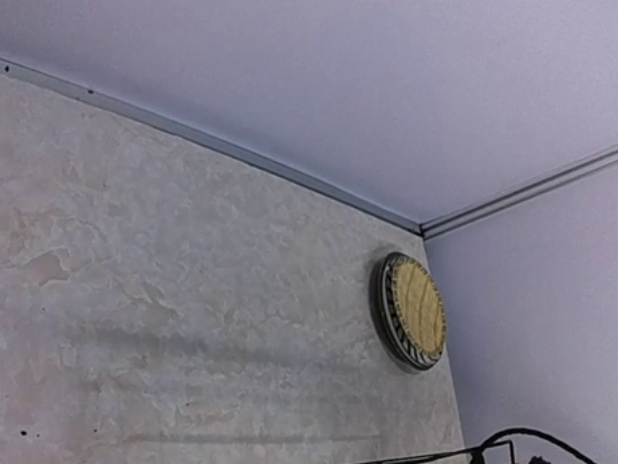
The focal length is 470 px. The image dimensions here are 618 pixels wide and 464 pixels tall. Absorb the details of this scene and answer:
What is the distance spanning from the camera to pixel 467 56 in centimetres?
54.5

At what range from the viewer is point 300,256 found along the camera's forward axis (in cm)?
65.2

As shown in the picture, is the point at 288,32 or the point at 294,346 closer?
the point at 288,32

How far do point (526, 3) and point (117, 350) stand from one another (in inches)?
22.06

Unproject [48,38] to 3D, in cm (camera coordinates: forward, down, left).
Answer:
(40.9, -20.2, 26.4)

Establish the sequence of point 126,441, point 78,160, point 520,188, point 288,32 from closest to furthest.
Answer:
point 126,441
point 78,160
point 288,32
point 520,188

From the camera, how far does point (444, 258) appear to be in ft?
3.43

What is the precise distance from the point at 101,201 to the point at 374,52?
34.2 cm

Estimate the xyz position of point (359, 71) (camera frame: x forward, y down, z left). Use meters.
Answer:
(0.553, -0.195, -0.061)

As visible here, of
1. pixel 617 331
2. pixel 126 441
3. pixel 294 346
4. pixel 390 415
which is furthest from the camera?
pixel 617 331

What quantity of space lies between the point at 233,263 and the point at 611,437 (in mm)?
773

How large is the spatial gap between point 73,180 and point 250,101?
0.812 feet

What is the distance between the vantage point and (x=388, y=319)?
72.0cm

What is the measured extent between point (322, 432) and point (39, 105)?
0.49m

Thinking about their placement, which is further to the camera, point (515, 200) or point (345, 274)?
point (515, 200)

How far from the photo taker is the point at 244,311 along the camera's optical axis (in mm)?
531

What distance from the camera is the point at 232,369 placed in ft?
1.60

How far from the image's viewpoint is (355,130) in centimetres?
67.2

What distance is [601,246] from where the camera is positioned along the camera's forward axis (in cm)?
82.2

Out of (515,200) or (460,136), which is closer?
(460,136)

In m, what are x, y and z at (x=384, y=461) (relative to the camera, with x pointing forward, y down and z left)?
(0.615, 0.326, -0.107)

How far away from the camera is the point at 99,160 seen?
450 mm

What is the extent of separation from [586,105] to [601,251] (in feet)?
1.04
